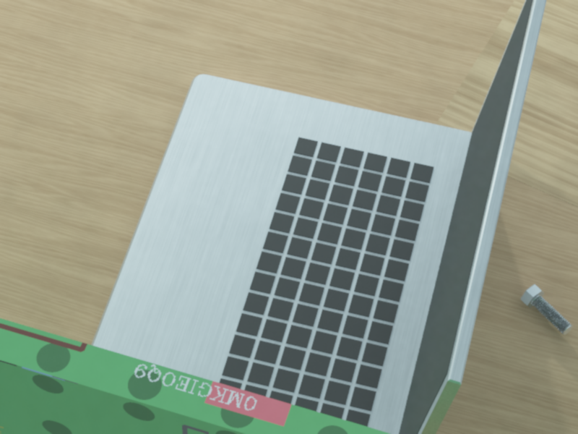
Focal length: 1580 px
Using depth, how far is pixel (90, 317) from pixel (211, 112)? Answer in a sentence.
That's roughly 0.2 m.
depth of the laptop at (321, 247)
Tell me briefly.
About 1.2 m from the camera.
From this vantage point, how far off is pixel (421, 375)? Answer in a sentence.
It's about 1.1 m away.
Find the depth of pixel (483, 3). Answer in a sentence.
I'd estimate 1.4 m.
